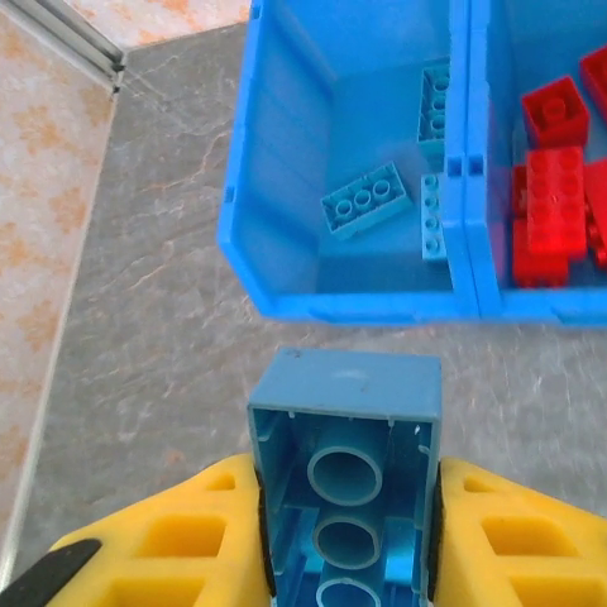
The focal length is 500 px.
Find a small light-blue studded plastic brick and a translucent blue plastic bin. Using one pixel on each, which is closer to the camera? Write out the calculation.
Small light-blue studded plastic brick: pixel (371, 199), depth: about 36.9 cm
Translucent blue plastic bin: pixel (331, 85), depth: about 42.7 cm
Compare the depths: 36.9 < 42.7
Closer: small light-blue studded plastic brick
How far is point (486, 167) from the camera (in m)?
0.247
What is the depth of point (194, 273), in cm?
45.4
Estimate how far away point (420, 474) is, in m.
0.082
